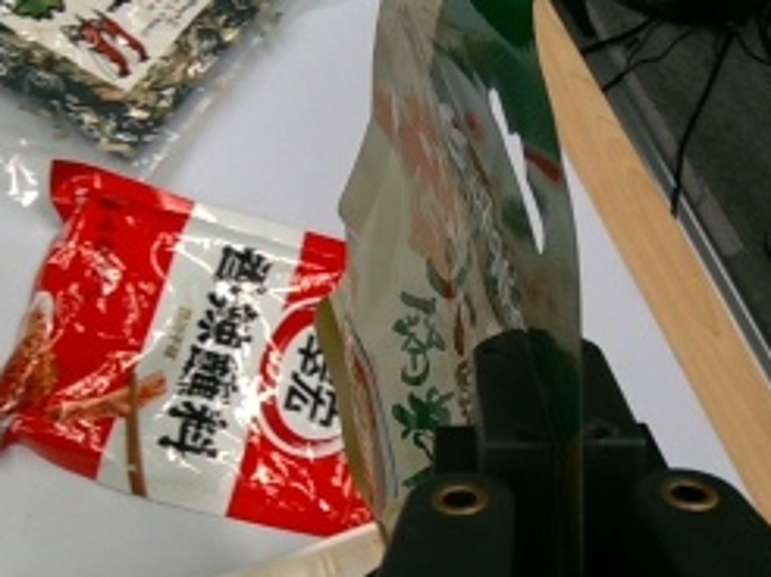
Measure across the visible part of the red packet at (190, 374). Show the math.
True size ~ 15.1 cm
Opposite edges: (161, 501), (229, 211)
Size in the image = sqrt((229 - 161)**2 + (501 - 211)**2) = 298 px
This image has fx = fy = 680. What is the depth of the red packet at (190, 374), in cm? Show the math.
Depth = focal length * true size / size in the image = 680 * 15.1 / 298 = 34.5 cm
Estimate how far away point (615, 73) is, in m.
1.481
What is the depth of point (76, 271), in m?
0.312
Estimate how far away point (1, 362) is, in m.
0.309
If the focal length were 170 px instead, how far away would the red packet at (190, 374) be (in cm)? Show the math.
Depth = focal length * true size / size in the image = 170 * 15.1 / 298 = 8.6 cm
